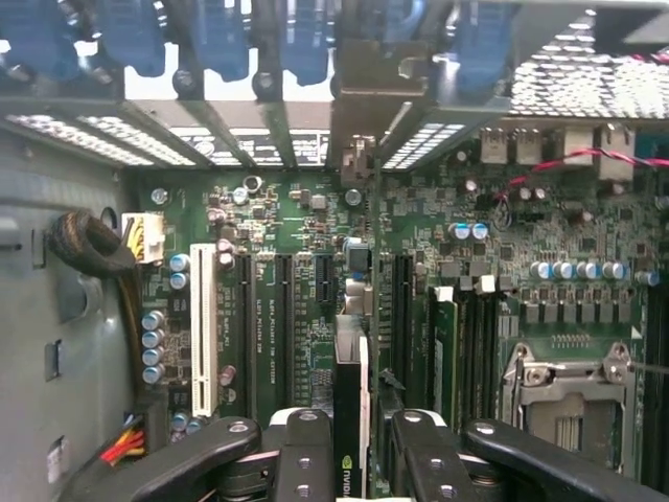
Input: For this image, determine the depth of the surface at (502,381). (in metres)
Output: 0.222
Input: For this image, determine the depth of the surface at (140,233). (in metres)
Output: 0.188
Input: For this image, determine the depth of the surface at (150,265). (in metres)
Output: 0.213
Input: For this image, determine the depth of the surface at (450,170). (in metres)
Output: 0.217
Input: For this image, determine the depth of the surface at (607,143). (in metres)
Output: 0.193
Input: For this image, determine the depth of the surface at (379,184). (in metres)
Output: 0.208
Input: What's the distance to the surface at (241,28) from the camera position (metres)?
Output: 0.094
